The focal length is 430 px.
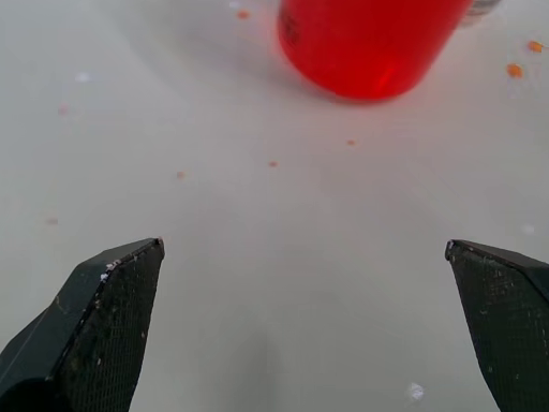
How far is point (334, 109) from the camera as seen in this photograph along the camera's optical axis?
202mm

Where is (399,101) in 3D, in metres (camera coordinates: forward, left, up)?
(0.212, -0.062, 0.052)

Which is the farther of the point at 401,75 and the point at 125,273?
the point at 401,75

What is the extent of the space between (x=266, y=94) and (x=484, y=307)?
143mm

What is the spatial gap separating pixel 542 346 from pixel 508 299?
0.011 m

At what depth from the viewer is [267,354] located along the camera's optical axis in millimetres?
126

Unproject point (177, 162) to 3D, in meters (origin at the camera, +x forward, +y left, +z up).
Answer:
(0.170, 0.039, 0.017)

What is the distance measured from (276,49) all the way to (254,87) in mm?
29

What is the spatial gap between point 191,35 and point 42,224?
118 millimetres

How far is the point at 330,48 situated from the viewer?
0.610ft

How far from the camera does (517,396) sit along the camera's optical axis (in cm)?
7.3

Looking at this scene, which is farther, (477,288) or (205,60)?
(205,60)

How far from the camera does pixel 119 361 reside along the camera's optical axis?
0.236 ft

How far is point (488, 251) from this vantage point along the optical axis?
0.085 metres

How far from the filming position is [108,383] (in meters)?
0.068

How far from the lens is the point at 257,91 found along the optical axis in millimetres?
199

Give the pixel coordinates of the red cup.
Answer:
[381, 21]

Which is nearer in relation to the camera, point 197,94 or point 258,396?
point 258,396
